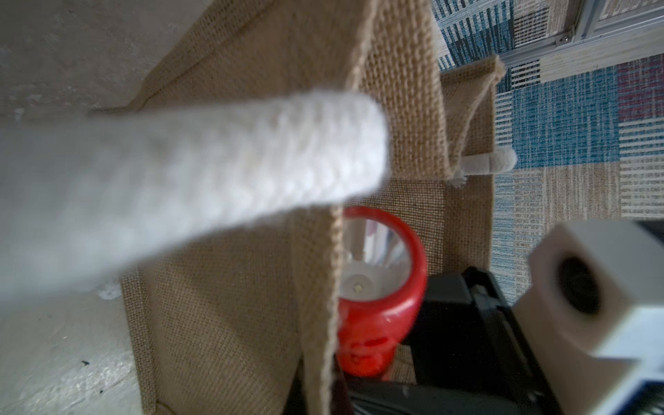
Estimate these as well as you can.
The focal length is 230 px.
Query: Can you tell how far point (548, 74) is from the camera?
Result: 63.7 cm or so.
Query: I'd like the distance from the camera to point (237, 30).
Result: 8.3 cm.
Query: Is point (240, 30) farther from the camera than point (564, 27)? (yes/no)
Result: no
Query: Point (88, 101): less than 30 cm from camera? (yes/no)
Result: yes
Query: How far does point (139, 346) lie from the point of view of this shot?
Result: Depth: 18.8 cm.
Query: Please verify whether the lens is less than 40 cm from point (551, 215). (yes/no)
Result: no
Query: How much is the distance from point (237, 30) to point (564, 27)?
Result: It comes to 85.9 cm.
